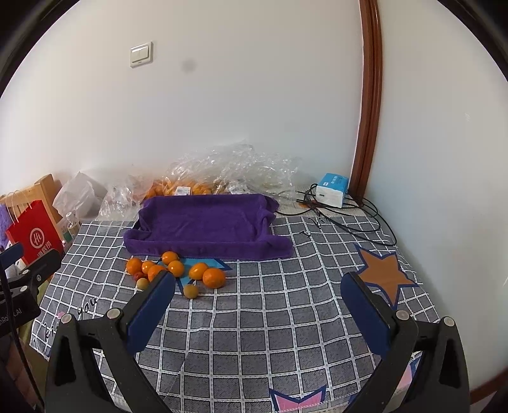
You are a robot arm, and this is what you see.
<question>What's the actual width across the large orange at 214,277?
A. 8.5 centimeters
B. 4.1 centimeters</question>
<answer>B.</answer>
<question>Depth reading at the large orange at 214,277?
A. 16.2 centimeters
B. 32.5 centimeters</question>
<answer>B.</answer>
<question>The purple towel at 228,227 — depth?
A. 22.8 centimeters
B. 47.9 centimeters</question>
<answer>B.</answer>
